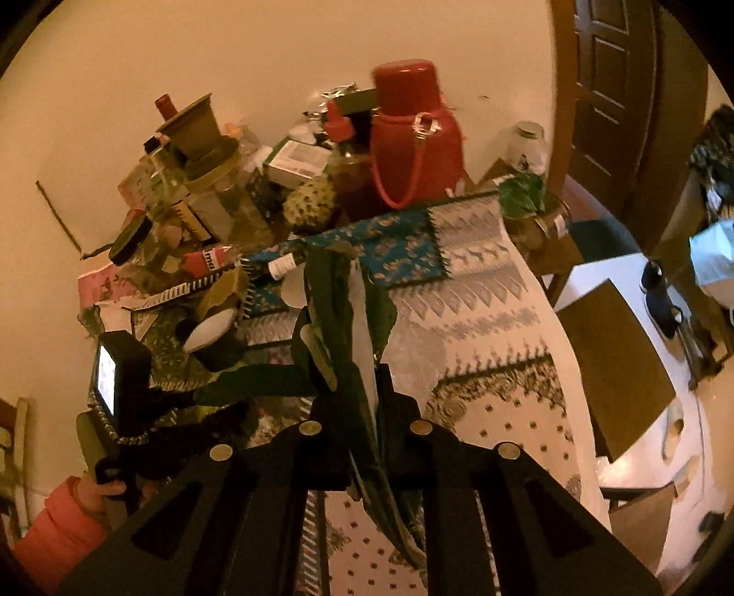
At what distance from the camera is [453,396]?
8.86 inches

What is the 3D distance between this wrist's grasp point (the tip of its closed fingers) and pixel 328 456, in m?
0.06

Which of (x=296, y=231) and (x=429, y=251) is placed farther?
(x=296, y=231)

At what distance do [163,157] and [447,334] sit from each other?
1.545ft

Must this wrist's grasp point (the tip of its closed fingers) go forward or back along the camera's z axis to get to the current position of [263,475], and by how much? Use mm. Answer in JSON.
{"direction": "back", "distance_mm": 71}

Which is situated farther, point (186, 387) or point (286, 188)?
point (286, 188)

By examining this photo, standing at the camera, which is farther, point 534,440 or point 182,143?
point 182,143

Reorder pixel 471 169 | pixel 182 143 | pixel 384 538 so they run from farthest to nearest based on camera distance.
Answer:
pixel 471 169 → pixel 182 143 → pixel 384 538

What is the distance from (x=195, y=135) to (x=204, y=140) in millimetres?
16

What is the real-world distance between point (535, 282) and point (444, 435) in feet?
0.82

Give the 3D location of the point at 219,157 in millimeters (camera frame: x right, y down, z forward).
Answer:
(-179, -187, 296)

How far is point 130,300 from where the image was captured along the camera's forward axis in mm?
369

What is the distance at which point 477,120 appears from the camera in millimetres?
498

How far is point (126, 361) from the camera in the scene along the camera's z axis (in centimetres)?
15.7

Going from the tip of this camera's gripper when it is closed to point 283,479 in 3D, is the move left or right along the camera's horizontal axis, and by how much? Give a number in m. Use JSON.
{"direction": "left", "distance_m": 0.019}

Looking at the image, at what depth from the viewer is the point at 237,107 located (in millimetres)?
447

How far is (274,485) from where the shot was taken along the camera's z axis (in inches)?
2.16

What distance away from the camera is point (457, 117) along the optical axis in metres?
0.49

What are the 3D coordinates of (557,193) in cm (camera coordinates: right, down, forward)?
(58.7, -32.5, 63.8)

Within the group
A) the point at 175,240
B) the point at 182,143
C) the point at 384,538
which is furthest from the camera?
the point at 175,240

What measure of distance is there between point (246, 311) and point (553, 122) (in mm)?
780

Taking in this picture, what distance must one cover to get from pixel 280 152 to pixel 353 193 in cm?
17.3

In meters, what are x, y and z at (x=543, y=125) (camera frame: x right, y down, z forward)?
(0.453, -0.435, 0.478)

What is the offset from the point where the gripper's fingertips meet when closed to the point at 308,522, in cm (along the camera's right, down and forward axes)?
(-4.6, 15.9, 6.3)

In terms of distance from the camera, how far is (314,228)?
1.171 feet

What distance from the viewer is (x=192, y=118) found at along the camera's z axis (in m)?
0.24
